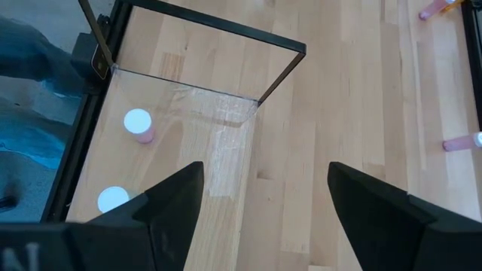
### What would you say the width of the white cap at (138,121) is? (in cm)
2.7 cm

### For this image, determine the depth of the white cap at (138,121). (in cm)
24.7 cm

